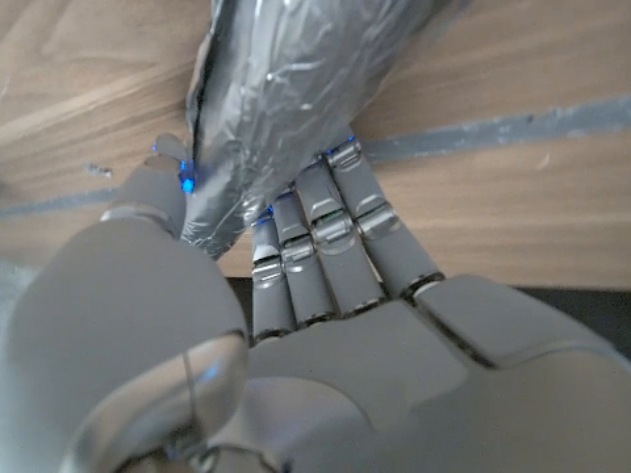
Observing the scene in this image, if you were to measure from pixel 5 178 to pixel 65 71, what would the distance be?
0.177 meters

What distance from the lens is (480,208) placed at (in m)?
0.193

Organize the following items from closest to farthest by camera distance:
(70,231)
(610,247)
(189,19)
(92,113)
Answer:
(189,19) → (92,113) → (610,247) → (70,231)

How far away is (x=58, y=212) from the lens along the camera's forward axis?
26.8 centimetres

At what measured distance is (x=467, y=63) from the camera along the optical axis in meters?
0.112

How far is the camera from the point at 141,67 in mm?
117

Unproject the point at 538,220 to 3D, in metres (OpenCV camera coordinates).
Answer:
(0.133, -0.009, 0.201)

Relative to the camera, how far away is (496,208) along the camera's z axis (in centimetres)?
19.2

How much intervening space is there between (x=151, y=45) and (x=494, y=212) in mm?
200

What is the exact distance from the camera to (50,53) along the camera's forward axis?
112 mm

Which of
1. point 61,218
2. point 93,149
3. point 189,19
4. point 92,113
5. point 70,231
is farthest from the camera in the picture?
point 70,231

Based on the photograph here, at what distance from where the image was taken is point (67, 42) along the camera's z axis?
10.8cm

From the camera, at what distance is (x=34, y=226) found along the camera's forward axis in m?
0.320

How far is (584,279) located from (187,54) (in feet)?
1.101

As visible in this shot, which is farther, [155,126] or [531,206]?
[531,206]

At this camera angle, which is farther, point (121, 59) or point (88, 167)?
point (88, 167)

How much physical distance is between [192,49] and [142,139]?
7.2 cm

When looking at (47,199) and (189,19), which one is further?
(47,199)

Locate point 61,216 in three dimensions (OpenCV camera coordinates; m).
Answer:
(-0.272, -0.020, 0.277)

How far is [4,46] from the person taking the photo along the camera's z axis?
11.1cm

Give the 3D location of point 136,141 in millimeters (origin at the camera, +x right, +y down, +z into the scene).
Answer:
(-105, -51, 159)

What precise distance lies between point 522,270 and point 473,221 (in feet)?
0.346

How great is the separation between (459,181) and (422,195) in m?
0.020
